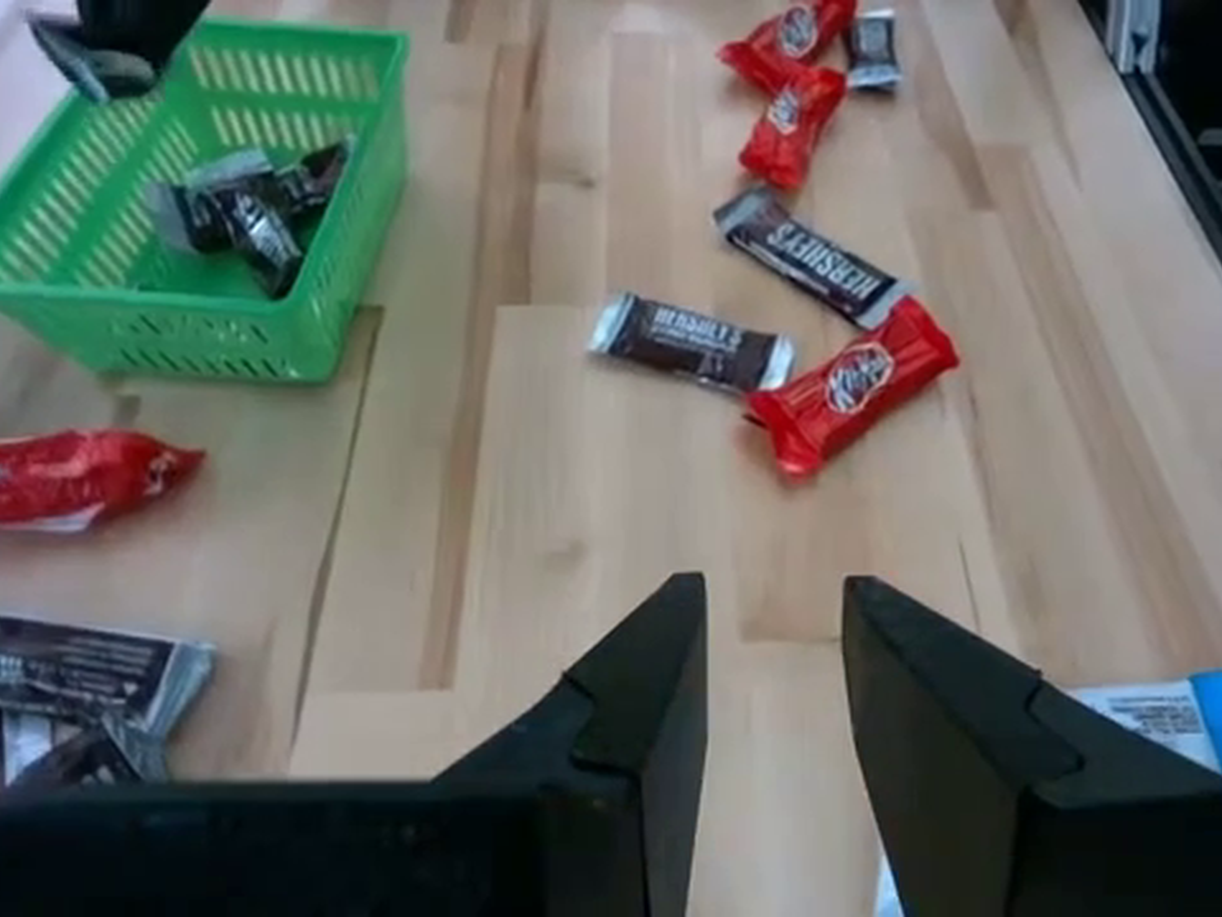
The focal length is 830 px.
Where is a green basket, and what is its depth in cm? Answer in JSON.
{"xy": [143, 306], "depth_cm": 24.8}
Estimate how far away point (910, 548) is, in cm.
28.1
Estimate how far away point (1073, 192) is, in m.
0.39
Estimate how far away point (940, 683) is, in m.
0.07
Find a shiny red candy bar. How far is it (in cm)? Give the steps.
Pixel: (815, 416)
Edges: (836, 357), (876, 421)
Apparent size = sqrt((876 - 836)^2 + (421 - 357)^2) = 75 px
True size ≈ 2.8 cm
Distance from the camera = focal length * true size / apparent size = 830 * 2.8 / 75 = 31.0 cm
